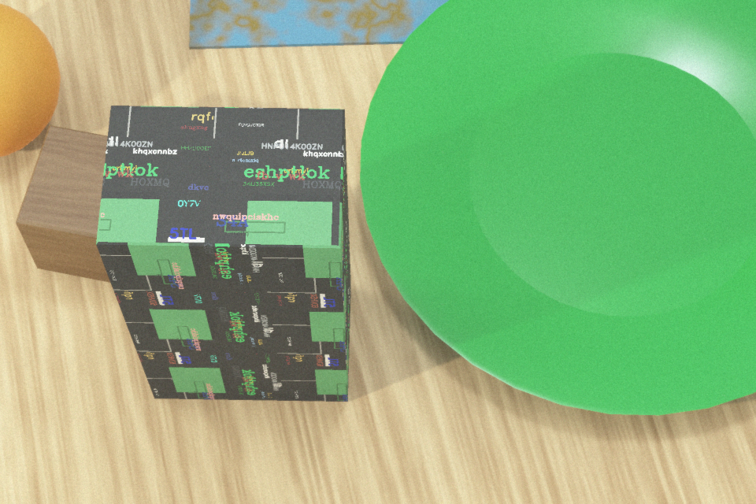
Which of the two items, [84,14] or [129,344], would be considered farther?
[84,14]

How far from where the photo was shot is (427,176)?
78.2 centimetres

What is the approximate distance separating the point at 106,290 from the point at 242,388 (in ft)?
0.308

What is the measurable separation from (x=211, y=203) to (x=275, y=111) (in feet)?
0.157

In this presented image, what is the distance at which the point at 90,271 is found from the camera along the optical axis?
0.761m

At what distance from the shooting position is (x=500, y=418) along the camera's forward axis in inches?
29.13

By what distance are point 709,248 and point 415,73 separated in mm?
177

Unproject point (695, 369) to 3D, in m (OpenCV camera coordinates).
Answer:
(0.152, 0.056, 0.734)

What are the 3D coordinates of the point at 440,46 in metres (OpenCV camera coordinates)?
(0.033, -0.109, 0.811)

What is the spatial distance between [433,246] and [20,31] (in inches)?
9.08

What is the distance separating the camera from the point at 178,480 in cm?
72.6

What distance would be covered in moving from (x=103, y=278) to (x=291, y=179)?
20.1 centimetres

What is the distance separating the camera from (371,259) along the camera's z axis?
2.547 feet

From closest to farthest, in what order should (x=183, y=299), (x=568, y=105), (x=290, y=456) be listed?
1. (x=183, y=299)
2. (x=290, y=456)
3. (x=568, y=105)

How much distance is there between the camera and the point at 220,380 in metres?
0.719

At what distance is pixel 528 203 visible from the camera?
78.3 cm

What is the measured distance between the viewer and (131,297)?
0.633 m

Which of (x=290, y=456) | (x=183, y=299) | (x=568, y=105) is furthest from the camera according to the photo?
(x=568, y=105)

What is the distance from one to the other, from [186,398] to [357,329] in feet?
0.297

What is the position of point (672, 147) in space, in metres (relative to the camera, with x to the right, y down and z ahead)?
(0.154, -0.054, 0.797)

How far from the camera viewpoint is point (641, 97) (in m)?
0.810

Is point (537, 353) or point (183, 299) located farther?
point (537, 353)
